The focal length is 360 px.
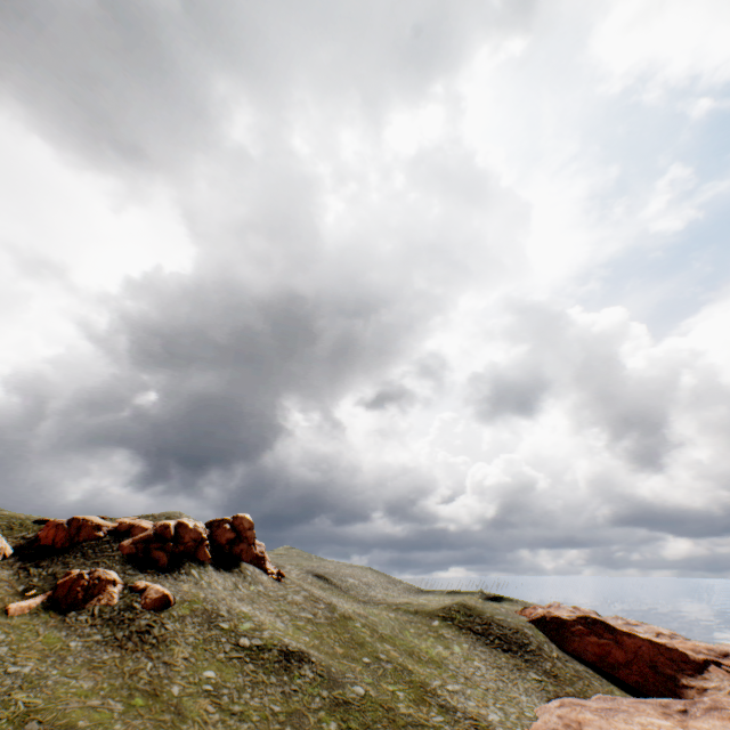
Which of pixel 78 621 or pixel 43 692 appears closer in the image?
pixel 43 692

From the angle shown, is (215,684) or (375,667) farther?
(375,667)

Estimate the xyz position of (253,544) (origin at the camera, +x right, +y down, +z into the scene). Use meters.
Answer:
(-18.84, 30.44, 61.84)

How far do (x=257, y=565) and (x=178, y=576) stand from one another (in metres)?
16.8

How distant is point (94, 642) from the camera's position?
33656 mm

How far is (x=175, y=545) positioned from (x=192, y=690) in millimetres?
22040

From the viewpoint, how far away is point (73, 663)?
30.6 m

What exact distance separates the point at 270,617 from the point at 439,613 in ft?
99.6

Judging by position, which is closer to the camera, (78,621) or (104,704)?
(104,704)

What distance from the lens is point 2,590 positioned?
38.0m

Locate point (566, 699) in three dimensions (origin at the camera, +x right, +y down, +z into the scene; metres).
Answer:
(23.08, 38.38, 41.84)

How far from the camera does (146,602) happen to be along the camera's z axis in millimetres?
39000

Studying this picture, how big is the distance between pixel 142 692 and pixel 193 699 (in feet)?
13.2

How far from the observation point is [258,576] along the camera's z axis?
2205 inches

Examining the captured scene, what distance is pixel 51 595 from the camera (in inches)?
1526

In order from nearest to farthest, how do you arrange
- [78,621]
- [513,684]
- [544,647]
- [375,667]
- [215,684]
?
[215,684] → [78,621] → [375,667] → [513,684] → [544,647]

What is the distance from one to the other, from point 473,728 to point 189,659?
27.7 m

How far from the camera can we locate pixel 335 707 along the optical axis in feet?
110

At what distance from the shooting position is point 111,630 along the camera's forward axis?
3544 centimetres

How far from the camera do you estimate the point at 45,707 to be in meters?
25.7

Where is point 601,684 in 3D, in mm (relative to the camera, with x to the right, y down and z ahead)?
(32381, 43773, 49938)

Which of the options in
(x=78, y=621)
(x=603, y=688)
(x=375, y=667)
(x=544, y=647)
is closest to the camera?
(x=78, y=621)

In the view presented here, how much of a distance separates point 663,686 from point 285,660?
5542 centimetres
